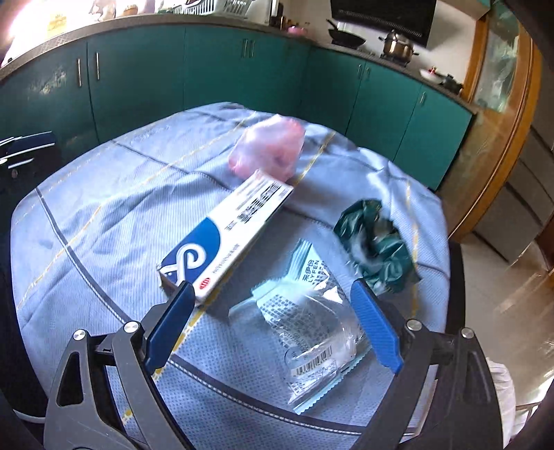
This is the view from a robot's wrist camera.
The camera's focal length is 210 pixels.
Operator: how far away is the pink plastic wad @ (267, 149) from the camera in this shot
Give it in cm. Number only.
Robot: 20.2
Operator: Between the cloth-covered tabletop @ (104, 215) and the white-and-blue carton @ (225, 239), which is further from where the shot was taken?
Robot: cloth-covered tabletop
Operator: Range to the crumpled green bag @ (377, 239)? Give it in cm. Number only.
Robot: 14.6
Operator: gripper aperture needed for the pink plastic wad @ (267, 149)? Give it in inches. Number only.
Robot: 2.6
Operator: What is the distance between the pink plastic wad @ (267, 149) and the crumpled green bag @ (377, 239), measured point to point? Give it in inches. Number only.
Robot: 5.2
